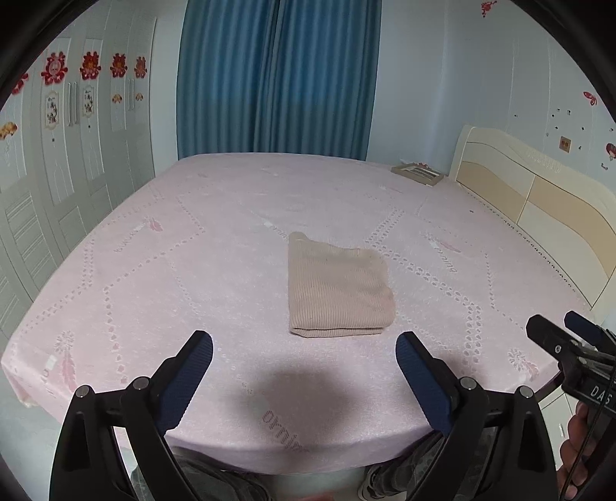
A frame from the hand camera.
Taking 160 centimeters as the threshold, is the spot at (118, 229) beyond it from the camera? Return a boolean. false
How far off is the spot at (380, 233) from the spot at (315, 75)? 191.4 centimeters
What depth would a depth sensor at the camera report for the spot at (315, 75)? 166.2 centimeters
